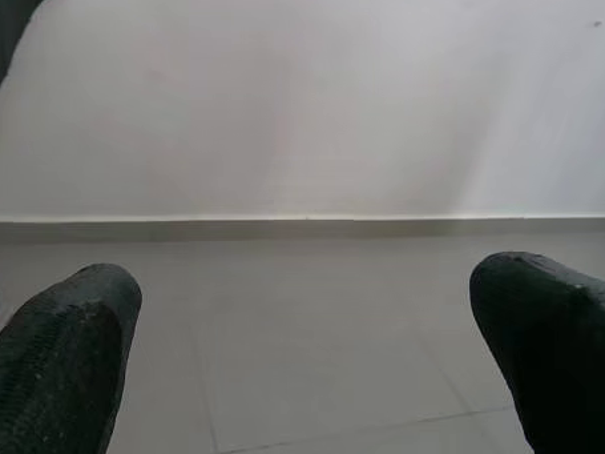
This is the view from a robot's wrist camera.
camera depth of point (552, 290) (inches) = 3.3
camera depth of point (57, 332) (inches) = 2.8
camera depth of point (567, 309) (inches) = 3.1
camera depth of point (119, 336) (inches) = 3.3
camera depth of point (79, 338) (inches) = 2.8
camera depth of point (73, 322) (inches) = 2.9
